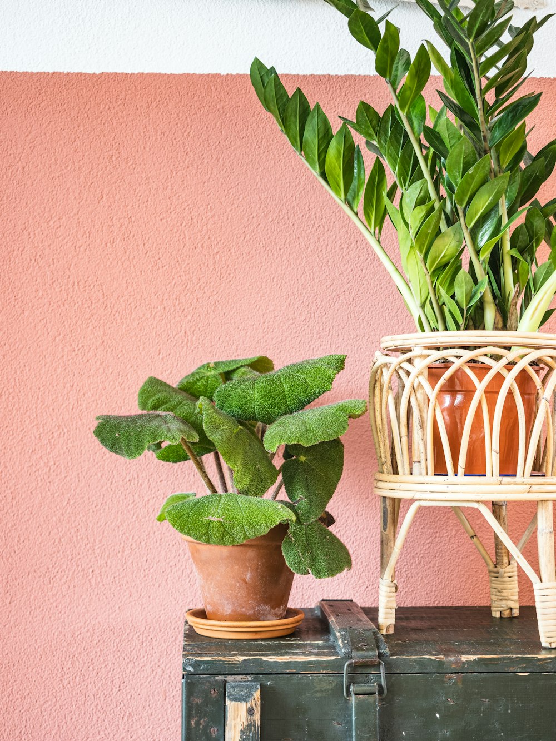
Need the terracotta saucer's length.
(a) 0.2 ft
(b) 0.4 ft
(c) 0.8 ft

b

Taking depth into account, what's the distance between the metal latch located at <367, 687> and the terracotta saucer located at <244, 627>?
(a) 0.6 ft
(b) 0.3 ft

a

Roughly how long would you say the potted plant located at <248, 475> is?
(a) 1.1 ft
(b) 2.2 ft

a

If you stretched a string from the potted plant located at <248, 475> straight to the terracotta pot located at <243, 578>, how long would it be?
(a) 0.7 ft
(b) 0.3 ft
(c) 0.4 ft
(d) 1.0 ft

c

Across, is the metal latch bigger than 0.2 ft?
(a) No
(b) Yes

a

What's the terracotta pot located at <243, 578>'s width?
(a) 0.4 ft
(b) 0.2 ft
(c) 0.1 ft
(d) 0.7 ft

a

